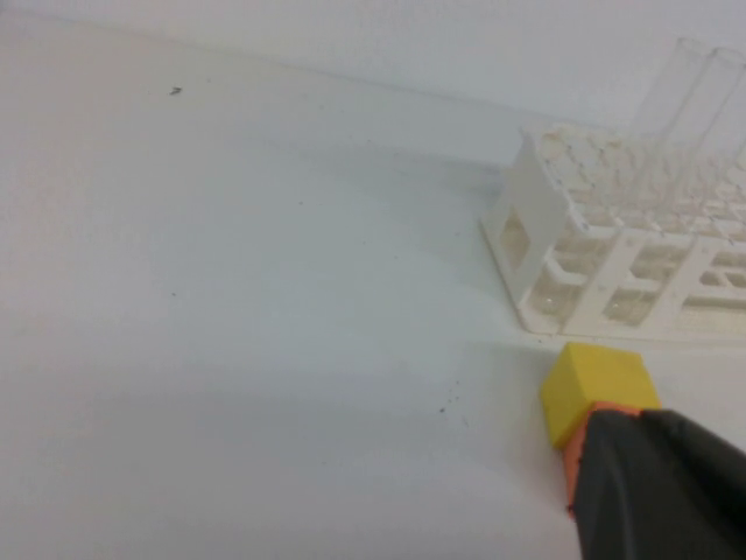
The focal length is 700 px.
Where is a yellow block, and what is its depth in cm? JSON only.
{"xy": [589, 373], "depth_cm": 29.5}
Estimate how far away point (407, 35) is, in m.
0.556
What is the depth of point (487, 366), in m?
0.330
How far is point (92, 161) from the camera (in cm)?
40.8
